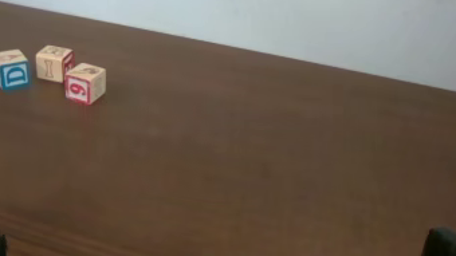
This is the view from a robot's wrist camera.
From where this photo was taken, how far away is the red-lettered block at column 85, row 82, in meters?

0.446

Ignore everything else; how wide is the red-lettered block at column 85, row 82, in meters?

0.041

